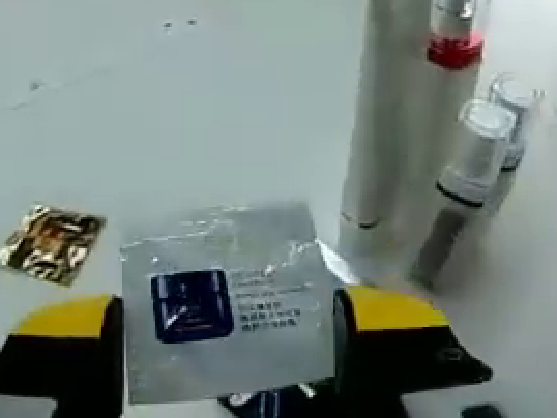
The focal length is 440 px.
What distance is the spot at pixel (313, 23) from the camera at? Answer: 21.3 inches
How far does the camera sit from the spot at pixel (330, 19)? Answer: 21.8 inches
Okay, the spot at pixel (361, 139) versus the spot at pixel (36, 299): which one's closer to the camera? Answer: the spot at pixel (361, 139)
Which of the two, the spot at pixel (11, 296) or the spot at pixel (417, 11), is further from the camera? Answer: the spot at pixel (11, 296)
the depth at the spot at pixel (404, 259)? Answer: 11.2 inches
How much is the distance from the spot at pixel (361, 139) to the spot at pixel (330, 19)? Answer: 15.7 inches
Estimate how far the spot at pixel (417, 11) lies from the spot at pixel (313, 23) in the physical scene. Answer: 15.6 inches
